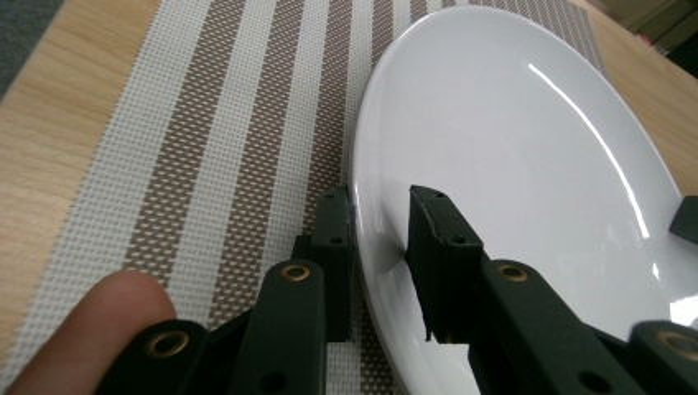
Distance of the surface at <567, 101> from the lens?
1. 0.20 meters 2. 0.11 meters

1

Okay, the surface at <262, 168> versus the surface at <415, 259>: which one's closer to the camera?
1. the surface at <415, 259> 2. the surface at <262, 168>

1

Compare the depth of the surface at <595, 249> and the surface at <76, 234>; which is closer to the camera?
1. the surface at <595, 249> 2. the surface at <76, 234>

2

